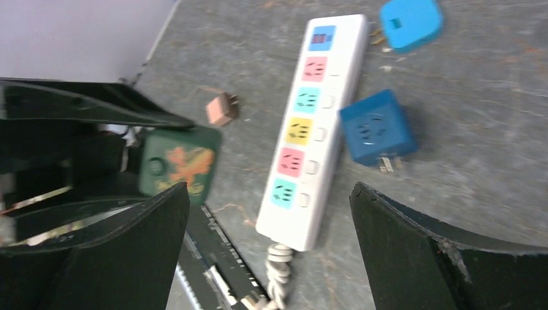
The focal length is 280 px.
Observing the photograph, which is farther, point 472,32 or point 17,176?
point 472,32

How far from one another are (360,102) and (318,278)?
22.1 cm

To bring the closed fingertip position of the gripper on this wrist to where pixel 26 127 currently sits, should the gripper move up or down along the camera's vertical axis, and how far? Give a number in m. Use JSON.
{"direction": "up", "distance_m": 0.036}

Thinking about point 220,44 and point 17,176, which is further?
point 220,44

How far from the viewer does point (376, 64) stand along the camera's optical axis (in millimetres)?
348

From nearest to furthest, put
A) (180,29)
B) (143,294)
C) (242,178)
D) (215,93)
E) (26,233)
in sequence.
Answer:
(143,294)
(26,233)
(242,178)
(215,93)
(180,29)

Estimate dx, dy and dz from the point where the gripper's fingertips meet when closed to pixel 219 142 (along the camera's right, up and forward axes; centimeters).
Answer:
(-4.1, 2.8, 7.6)

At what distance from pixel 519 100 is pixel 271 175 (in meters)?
0.27

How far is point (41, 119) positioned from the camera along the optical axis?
7.48 inches

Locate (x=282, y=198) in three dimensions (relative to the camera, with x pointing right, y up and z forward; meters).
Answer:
(0.012, -0.055, 0.362)

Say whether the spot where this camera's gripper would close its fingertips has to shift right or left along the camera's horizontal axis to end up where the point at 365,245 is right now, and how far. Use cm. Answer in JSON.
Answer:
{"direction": "right", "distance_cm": 4.3}

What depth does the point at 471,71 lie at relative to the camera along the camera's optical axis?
0.29 m

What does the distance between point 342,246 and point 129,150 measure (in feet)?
0.86

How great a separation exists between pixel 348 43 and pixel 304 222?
0.23 metres

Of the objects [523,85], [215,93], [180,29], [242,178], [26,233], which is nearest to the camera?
[26,233]

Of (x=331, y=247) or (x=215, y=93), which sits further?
(x=215, y=93)

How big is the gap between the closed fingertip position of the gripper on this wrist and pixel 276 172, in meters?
0.22

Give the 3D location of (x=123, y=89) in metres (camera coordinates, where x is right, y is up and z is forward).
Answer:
(-0.130, 0.058, 0.243)

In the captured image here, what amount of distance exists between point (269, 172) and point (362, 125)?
6.73 inches

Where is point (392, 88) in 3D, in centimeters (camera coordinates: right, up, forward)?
(14.3, 8.1, 33.2)

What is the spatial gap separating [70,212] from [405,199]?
1.031ft

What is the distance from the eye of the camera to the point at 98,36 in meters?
0.65

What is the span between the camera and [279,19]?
449mm

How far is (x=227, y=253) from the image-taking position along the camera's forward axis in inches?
17.34

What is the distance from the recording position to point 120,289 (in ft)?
0.27

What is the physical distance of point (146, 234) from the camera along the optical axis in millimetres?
97

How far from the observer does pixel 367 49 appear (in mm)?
357
